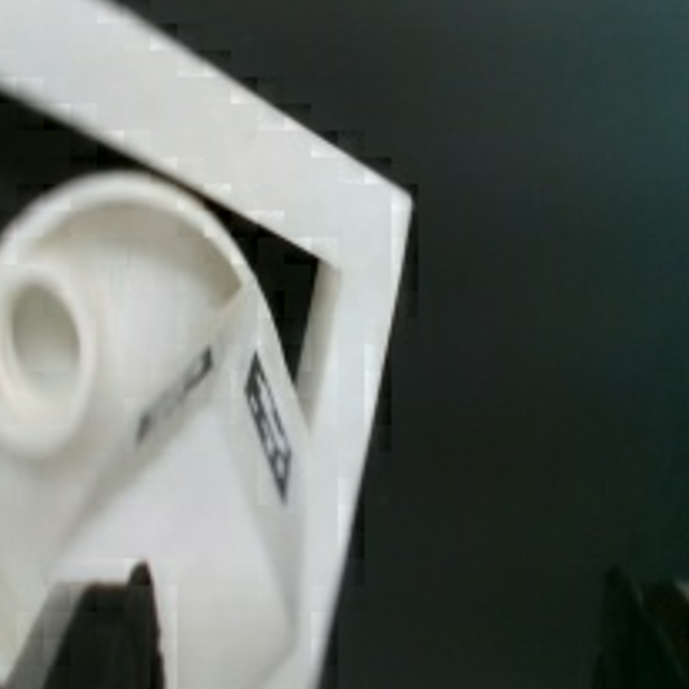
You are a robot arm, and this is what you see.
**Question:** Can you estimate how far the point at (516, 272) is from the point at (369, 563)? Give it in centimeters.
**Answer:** 9.4 centimeters

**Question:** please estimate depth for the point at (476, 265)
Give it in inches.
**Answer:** 8.7 inches

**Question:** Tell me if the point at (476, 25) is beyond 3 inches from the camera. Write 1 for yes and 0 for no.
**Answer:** 1

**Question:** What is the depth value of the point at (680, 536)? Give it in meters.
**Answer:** 0.274 meters

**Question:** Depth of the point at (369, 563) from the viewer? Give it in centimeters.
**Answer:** 22.2 centimeters

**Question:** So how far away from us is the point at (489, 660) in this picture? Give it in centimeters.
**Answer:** 24.7 centimeters

